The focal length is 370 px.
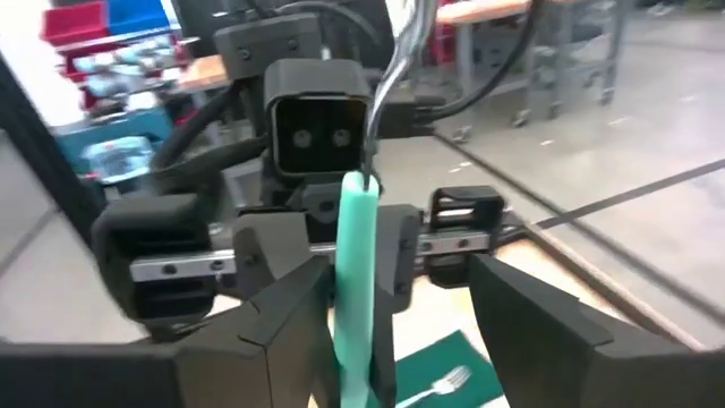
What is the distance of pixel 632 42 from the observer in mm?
4605

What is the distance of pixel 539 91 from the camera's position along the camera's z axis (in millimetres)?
3828

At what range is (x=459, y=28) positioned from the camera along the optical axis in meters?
2.77

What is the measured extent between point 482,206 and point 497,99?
410.8 cm

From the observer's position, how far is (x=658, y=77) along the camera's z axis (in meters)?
3.60

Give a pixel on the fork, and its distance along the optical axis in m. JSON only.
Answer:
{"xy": [436, 384], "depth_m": 0.536}

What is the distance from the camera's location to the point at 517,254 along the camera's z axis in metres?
0.75

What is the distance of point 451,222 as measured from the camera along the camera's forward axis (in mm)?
201

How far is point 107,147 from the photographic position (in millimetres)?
2051

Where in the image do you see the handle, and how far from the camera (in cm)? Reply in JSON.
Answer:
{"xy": [357, 282], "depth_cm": 10.1}

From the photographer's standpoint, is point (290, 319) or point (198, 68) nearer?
point (290, 319)

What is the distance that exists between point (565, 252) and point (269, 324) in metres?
0.77

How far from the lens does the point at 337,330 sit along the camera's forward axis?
0.360 ft

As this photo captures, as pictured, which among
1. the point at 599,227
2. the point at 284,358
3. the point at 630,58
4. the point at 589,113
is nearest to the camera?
the point at 284,358

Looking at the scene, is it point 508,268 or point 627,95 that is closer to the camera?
point 508,268

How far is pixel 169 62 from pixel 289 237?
3408 millimetres

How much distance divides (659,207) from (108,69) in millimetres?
3148

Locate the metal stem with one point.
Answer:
(394, 68)

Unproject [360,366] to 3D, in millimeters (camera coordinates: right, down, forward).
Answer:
(-1, 49, 112)

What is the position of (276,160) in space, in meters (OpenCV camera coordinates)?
(-0.042, -0.022, 0.178)
